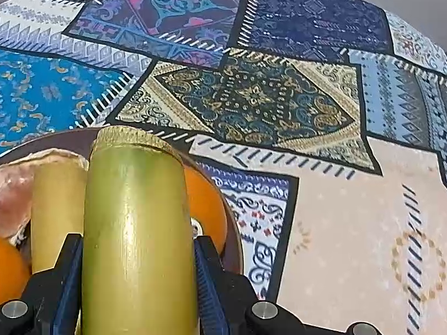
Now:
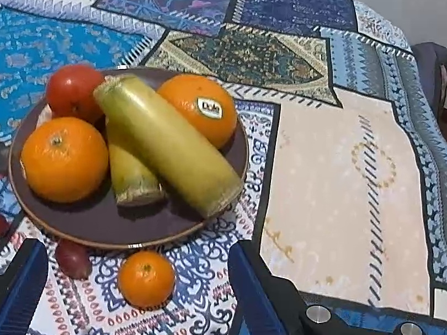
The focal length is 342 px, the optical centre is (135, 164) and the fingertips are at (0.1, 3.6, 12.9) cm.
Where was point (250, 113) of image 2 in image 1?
[254, 197]
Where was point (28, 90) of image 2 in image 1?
out of view
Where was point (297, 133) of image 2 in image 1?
[320, 224]
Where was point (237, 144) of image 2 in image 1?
[230, 255]
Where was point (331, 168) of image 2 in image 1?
[365, 278]
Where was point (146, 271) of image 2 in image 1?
out of view
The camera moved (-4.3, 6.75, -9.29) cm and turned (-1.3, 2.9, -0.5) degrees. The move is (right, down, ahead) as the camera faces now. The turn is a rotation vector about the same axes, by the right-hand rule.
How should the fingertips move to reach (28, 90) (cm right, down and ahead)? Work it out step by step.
Match in image 1: out of view, so can't triangulate
Depth by eye ≈ 34.0 cm
Right of the camera ≈ -11.2 cm
Down from the camera ≈ -7.7 cm
From the fingertips = (right, down, depth) - fingertips = (-11.2, -7.7, 34.0) - (0.1, 3.6, 12.9) = (-11.3, -11.3, 21.1) cm
Between the fingers? no
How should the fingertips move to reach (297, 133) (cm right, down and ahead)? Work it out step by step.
Match in image 1: (320, 224)
Lens distortion: too large to triangulate
Depth by eye ≈ 30.2 cm
Right of the camera ≈ 15.6 cm
Down from the camera ≈ -3.0 cm
From the fingertips = (right, down, depth) - fingertips = (15.6, -3.0, 30.2) - (0.1, 3.6, 12.9) = (15.5, -6.6, 17.3) cm
Between the fingers? no
